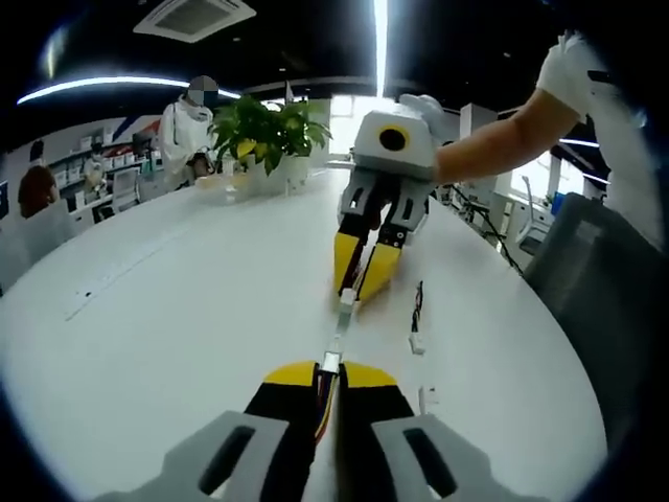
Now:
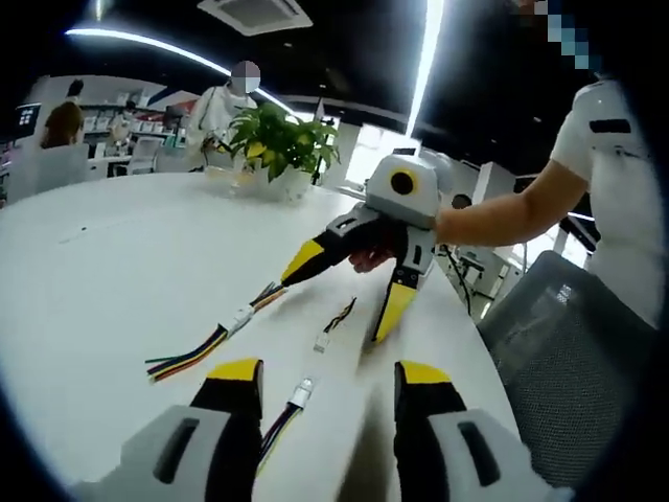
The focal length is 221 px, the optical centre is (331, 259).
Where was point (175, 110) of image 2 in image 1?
[141, 136]
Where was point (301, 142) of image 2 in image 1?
[290, 127]
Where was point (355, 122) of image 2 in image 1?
[324, 96]
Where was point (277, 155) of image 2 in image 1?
[269, 146]
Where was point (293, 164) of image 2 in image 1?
[287, 152]
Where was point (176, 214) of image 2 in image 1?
[183, 240]
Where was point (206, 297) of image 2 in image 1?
[268, 333]
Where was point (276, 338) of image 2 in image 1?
[369, 354]
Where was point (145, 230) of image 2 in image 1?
[157, 270]
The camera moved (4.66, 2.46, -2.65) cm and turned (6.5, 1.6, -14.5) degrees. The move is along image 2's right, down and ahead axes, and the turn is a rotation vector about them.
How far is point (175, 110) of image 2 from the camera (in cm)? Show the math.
Same point in image 1: (141, 136)
Lens distortion: too large to triangulate
Depth ≈ 251.4 cm
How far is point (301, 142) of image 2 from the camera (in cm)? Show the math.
Same point in image 1: (290, 127)
Lens distortion: too large to triangulate
Depth ≈ 58.1 cm
